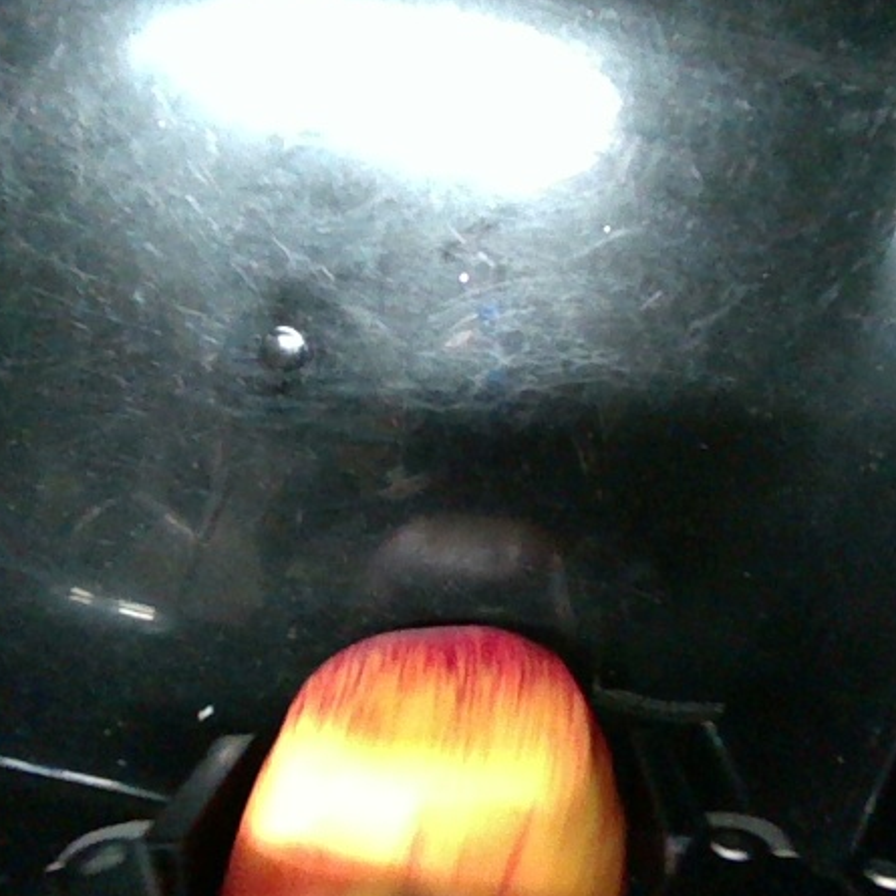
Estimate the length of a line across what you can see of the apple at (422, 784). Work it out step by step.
Physical span ≈ 6.0 cm
Endpoints: (256, 784), (613, 784)
Apparent span = 613 − 256 = 357 px
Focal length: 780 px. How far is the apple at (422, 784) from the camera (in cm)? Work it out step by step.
Distance from the camera = focal length × physical span / apparent span = 780 × 6.0 / 357 = 13.1 cm
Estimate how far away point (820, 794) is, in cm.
18.1
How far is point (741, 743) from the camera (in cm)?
17.9
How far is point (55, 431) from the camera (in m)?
0.165
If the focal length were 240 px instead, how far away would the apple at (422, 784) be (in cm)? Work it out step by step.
Distance from the camera = focal length × physical span / apparent span = 240 × 6.0 / 357 = 4.0 cm
